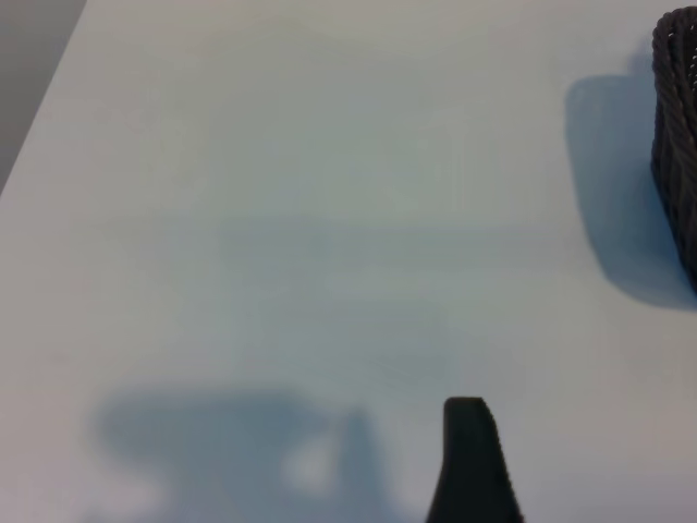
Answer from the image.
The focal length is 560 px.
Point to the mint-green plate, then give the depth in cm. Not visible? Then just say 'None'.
None
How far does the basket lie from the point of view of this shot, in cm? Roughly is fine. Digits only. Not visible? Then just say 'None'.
28
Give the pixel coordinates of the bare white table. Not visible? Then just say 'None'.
(273, 218)
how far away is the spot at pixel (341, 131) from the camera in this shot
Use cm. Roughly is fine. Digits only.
38
